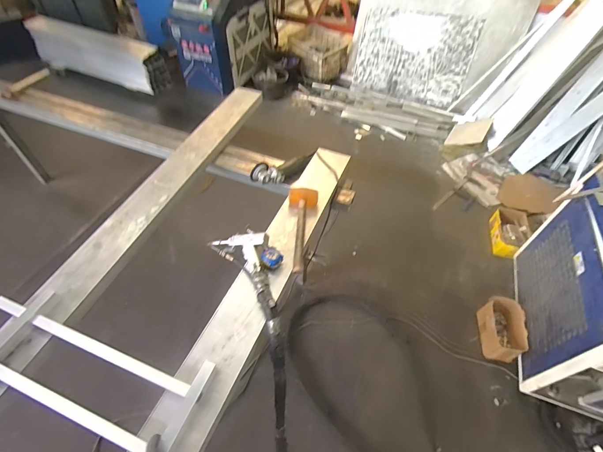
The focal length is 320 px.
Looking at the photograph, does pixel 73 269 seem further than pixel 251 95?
No

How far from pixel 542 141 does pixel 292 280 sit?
194.6cm

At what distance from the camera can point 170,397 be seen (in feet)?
2.562

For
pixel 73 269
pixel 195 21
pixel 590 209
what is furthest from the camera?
pixel 195 21

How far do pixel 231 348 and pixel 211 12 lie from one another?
231.3 centimetres

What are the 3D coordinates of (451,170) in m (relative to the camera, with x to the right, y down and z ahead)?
(1.047, -0.389, 2.257)

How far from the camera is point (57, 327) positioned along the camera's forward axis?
894 mm

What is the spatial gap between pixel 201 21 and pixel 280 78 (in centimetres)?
72.0

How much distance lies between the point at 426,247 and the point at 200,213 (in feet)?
4.481

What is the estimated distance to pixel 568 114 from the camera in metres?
2.107

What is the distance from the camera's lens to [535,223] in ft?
6.251

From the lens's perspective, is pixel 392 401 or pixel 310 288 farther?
pixel 310 288

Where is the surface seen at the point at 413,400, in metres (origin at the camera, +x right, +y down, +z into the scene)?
(0.478, 0.740, 1.377)

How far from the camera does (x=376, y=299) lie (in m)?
1.677

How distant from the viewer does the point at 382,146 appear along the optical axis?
245.3 centimetres

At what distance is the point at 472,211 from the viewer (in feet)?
6.745

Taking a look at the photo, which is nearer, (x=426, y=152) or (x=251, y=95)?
(x=251, y=95)

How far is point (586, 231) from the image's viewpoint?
1224 mm

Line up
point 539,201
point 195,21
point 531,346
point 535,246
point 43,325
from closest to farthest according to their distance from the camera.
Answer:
1. point 43,325
2. point 531,346
3. point 535,246
4. point 539,201
5. point 195,21

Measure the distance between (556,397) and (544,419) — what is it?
104 mm

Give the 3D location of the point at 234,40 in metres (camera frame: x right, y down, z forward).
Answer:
(-0.501, -1.388, 2.428)

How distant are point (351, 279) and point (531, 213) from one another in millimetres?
1198

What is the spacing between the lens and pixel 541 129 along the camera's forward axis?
2182 mm
